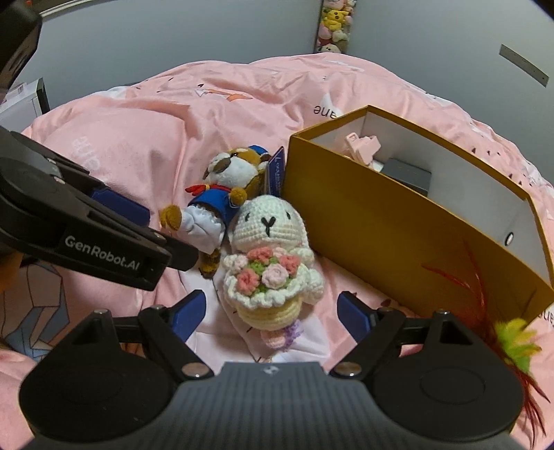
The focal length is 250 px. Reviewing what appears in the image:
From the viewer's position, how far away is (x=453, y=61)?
1204mm

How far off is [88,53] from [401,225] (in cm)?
132.1

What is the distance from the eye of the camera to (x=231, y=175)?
0.229m

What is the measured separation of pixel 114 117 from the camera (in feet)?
0.719

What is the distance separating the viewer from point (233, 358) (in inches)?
8.39

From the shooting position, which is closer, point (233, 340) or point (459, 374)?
point (459, 374)

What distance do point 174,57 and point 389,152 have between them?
1.266m

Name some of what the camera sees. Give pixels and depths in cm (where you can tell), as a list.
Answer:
- yellow-green tuft (515, 342)
- orange box (391, 221): 20.2 cm
- crochet bunny (269, 255): 18.9 cm

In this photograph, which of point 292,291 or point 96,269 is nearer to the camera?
point 96,269

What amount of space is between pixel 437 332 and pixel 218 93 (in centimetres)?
49.4

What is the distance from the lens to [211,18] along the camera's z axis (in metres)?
1.035

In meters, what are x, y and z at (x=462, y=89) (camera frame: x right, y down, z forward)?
(1.377, -1.042, 1.286)

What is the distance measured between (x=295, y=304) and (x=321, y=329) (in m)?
0.053

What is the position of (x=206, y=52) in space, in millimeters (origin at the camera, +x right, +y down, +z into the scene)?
(-374, -1023, 1175)

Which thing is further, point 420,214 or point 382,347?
point 420,214

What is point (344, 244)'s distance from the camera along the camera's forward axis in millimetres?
248

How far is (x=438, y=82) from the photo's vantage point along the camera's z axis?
139.5 cm

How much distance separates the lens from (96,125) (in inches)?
7.80
